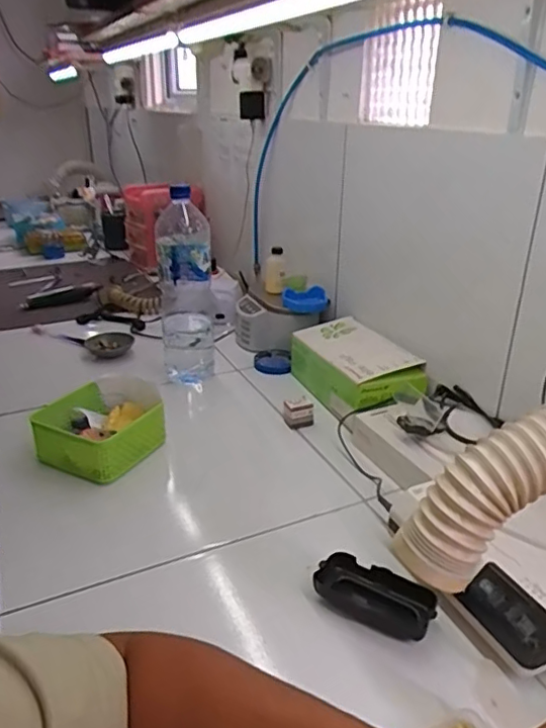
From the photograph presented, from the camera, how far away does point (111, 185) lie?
2608 millimetres

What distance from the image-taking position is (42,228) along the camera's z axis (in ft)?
6.077

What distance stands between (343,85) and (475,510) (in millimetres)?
791

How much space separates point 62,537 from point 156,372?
0.317 m

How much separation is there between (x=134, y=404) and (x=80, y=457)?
103 millimetres

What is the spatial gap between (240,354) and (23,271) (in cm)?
85.8

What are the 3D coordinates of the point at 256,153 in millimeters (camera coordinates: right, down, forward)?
(-35, -447, 1227)

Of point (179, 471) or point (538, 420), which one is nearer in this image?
point (538, 420)

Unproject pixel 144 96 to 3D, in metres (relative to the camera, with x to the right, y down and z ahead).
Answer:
(-0.509, -1.055, 2.284)

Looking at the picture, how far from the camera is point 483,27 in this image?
679 mm

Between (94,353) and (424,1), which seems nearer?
(424,1)

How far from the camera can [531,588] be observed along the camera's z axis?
1.566 ft

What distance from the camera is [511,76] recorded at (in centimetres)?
64.3

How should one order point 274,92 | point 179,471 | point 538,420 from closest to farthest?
1. point 538,420
2. point 179,471
3. point 274,92

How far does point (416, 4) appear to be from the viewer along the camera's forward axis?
78.9cm

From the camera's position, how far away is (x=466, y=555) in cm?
42.8

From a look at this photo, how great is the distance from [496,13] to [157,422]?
629 millimetres

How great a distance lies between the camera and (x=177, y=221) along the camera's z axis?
91.5 cm

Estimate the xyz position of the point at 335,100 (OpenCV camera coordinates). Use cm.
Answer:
(10.7, -45.3, 99.4)

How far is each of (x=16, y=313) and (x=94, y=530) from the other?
704mm

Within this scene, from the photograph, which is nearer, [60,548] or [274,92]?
[60,548]

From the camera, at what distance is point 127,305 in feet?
4.293

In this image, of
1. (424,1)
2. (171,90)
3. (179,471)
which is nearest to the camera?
(424,1)
